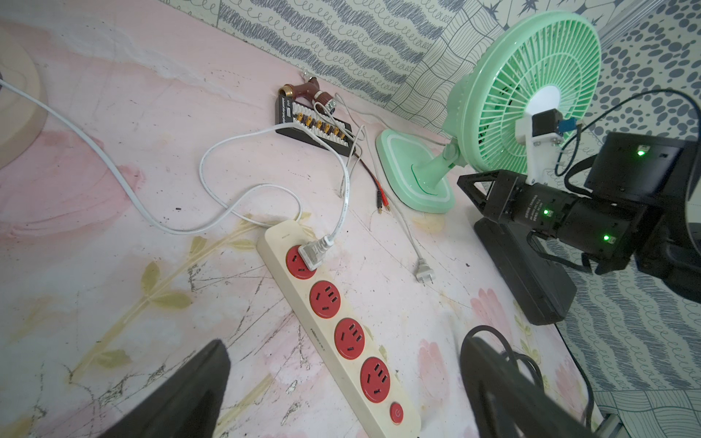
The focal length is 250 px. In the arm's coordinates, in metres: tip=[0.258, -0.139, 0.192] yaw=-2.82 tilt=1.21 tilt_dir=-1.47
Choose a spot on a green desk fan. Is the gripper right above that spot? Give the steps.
Green desk fan: pixel (534, 73)
Spot straight below the gripper: (243, 393)
Gap right in the picture ~ 0.234 m
Gap up in the picture ~ 0.317 m
Picture right, in the arm's axes = (cos(yaw), sin(yaw)) = (cos(-2.82), sin(-2.82)) = (-0.949, -0.316)
Picture up, in the arm's axes = (-sin(yaw), cos(yaw)) = (0.316, -0.949)
Move = gap right * picture right + gap up * picture up = 0.234 * (-0.949, -0.316) + 0.317 * (0.316, -0.949) = (-0.122, -0.375) m
Target = tip + move = (0.258, -0.139) + (-0.122, -0.375) = (0.136, -0.514) m
Distance to move = sqrt((-0.122)**2 + (-0.375)**2) = 0.394 m
Lined up (within 0.02 m)? 0.394 >= 0.02, so no
